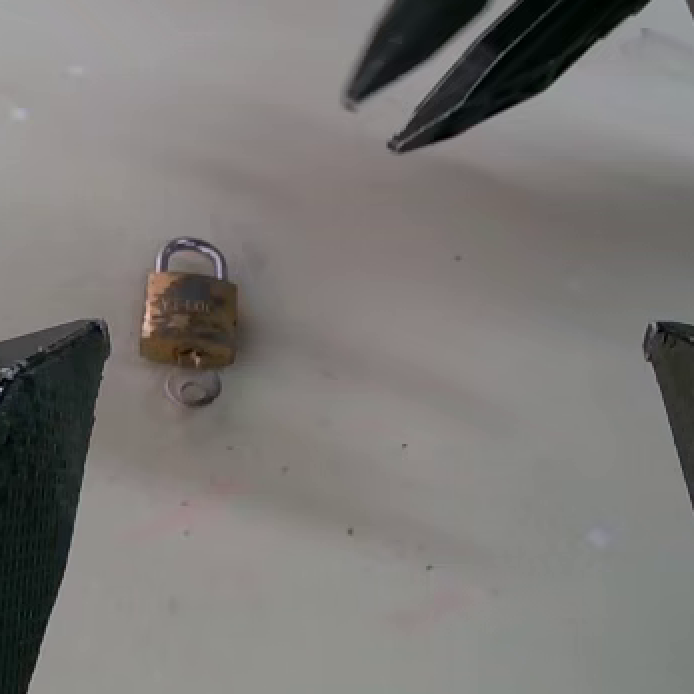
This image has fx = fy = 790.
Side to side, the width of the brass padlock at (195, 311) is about 2.3 cm.
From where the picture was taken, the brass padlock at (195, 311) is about 19.7 cm away.
